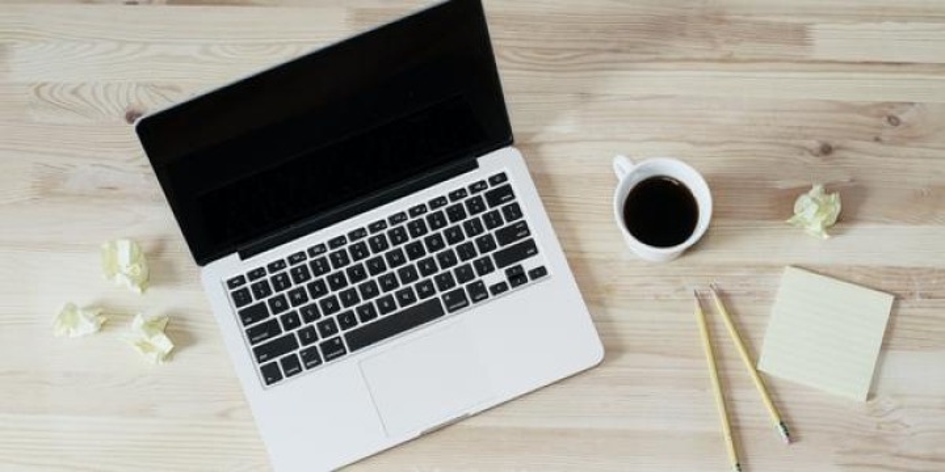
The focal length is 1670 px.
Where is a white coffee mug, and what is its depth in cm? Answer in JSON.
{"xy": [660, 171], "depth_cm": 152.5}
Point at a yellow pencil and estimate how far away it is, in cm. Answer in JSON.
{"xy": [751, 367], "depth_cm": 152.2}
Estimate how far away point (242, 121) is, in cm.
148.4
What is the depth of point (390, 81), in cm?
150.7
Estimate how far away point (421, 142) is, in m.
1.547
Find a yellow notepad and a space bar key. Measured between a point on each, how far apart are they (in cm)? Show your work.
Yellow notepad: at (824, 333), depth ≈ 153.1 cm
Space bar key: at (394, 324), depth ≈ 153.0 cm
Offset across the image ≈ 39.4 cm
Depth offset = 153.1 − 153.0 = 0.1 cm
Distance = √(offset across the image² + depth offset²) = √(39.4² + 0.1²) = 39.4 cm
